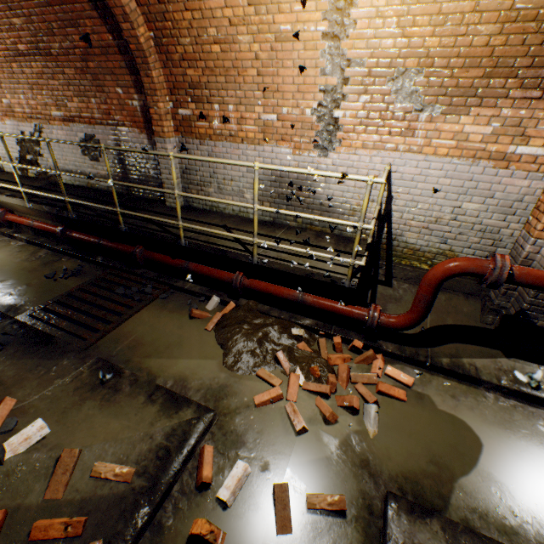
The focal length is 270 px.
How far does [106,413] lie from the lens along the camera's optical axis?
2.65 metres

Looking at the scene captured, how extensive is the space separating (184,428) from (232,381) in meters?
0.76

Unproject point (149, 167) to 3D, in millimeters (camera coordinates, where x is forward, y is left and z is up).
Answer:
(5598, 2528, 2160)

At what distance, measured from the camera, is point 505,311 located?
12.1 feet

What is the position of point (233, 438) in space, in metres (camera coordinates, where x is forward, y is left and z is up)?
(2.66, 0.38, -1.63)

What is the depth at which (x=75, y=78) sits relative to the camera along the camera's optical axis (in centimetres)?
520

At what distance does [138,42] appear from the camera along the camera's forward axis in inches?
159

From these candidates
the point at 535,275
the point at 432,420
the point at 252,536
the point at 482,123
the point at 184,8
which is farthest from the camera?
the point at 184,8

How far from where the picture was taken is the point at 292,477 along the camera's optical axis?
2.40 metres

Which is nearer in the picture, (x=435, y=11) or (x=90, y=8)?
(x=435, y=11)

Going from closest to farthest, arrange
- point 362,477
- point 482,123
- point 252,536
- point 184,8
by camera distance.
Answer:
1. point 252,536
2. point 362,477
3. point 482,123
4. point 184,8

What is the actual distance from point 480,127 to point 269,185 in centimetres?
298

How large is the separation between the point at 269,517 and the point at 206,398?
1.24m

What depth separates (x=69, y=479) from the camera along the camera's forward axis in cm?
210

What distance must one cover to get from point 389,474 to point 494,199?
140 inches

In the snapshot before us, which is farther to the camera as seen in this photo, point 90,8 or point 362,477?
point 90,8

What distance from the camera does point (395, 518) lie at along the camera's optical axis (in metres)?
2.08

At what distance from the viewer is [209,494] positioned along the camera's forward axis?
2266mm

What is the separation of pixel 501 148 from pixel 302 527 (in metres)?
4.51

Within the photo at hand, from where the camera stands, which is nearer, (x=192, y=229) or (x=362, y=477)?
(x=362, y=477)

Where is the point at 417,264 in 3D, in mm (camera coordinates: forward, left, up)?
(4387, -2351, 117)

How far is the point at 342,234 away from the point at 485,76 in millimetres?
2512

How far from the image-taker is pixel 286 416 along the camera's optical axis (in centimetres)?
287
